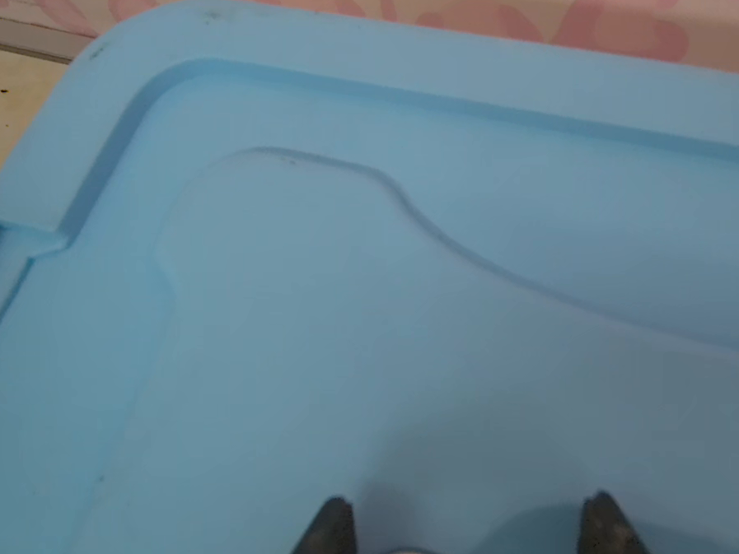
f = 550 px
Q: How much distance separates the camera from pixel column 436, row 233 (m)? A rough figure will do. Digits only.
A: 0.12
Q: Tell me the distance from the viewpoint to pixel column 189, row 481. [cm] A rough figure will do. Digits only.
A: 11
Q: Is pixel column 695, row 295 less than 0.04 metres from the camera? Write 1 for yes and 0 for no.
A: 0
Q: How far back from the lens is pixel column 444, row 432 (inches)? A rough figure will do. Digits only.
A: 4
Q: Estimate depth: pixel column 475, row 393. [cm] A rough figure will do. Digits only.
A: 10
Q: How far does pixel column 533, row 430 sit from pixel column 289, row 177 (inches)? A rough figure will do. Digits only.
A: 3
